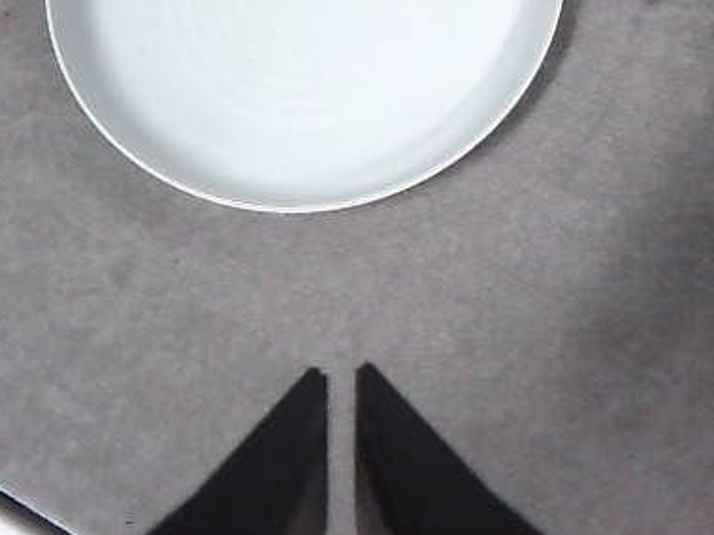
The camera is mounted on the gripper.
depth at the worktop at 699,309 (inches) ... 11.2
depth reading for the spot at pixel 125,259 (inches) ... 11.8
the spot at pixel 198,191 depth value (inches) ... 11.2
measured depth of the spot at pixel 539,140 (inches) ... 11.7
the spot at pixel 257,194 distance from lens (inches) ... 11.4
